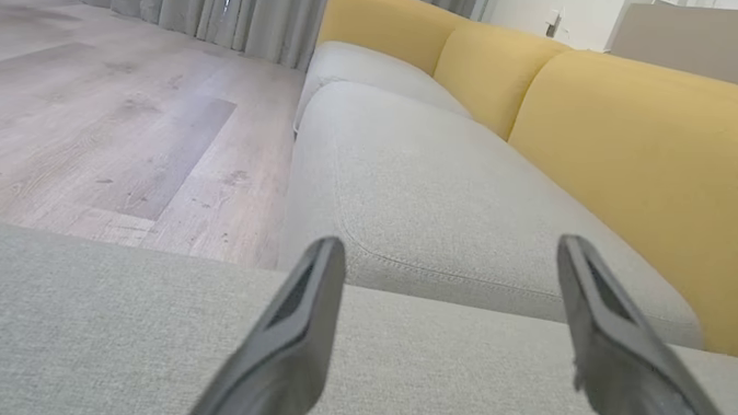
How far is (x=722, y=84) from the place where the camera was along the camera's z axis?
932 mm

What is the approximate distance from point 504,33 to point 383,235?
1666 millimetres

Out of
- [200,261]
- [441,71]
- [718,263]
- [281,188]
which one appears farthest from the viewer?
[441,71]

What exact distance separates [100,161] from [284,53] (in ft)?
7.748

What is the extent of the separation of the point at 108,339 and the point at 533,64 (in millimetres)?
1608

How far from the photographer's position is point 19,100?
162.4 centimetres

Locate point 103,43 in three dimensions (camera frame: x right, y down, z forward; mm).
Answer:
(-1177, -737, 2568)

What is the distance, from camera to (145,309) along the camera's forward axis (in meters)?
0.328

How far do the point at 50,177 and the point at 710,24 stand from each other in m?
1.669

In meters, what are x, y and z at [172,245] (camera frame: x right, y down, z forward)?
(-0.388, 0.077, 1.136)

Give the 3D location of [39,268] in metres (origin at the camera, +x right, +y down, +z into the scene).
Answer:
(-0.195, 0.037, 0.347)

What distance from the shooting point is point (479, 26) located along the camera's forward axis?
7.680 ft

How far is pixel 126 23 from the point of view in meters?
3.197

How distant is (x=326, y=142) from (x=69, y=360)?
741mm

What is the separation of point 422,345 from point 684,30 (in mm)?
1514

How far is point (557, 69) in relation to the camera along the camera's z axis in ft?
4.895

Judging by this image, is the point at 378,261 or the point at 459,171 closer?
the point at 378,261

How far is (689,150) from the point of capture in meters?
0.880

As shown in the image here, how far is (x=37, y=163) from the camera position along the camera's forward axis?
1307 millimetres

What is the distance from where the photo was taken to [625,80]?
45.64 inches

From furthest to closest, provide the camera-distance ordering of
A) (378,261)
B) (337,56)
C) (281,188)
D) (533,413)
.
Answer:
1. (337,56)
2. (281,188)
3. (378,261)
4. (533,413)

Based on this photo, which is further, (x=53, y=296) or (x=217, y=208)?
(x=217, y=208)

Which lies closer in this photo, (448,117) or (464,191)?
(464,191)
